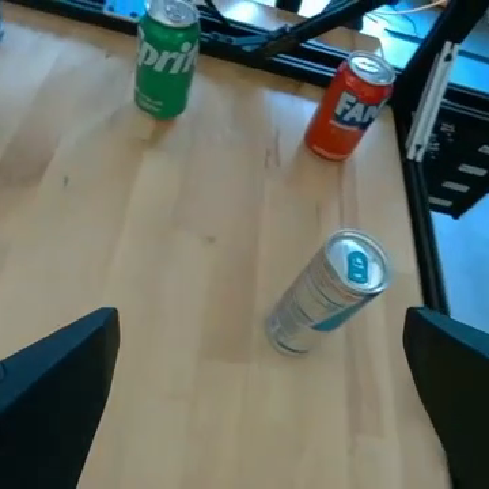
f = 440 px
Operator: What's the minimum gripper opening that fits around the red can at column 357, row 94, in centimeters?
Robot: 6.2 centimeters
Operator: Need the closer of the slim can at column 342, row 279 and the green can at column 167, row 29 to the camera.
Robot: The slim can
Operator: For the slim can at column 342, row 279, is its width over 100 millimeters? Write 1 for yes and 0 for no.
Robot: 0
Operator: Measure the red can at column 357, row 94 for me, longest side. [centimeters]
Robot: 12.7 centimeters
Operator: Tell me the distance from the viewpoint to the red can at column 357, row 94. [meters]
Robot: 0.471 meters
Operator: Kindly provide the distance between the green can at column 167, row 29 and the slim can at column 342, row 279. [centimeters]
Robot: 30.7 centimeters
